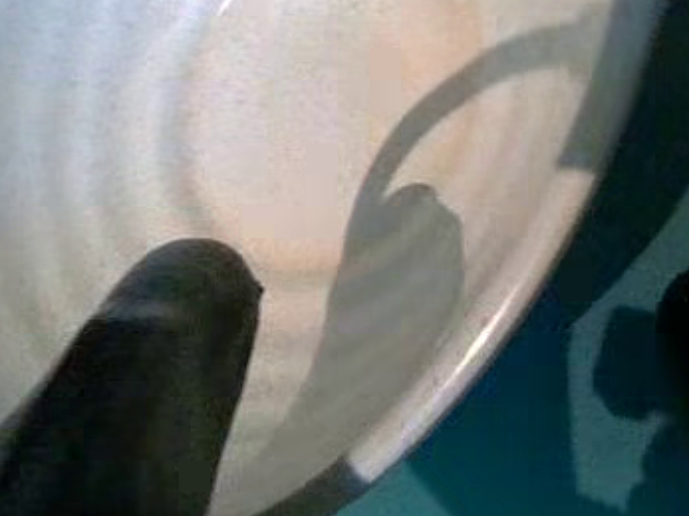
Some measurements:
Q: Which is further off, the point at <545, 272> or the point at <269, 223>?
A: The point at <269, 223>.
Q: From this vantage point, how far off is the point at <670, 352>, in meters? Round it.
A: 0.09 m.
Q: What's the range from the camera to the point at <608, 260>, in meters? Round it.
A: 0.11 m.
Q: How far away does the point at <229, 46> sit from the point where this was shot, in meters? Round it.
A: 0.16 m.
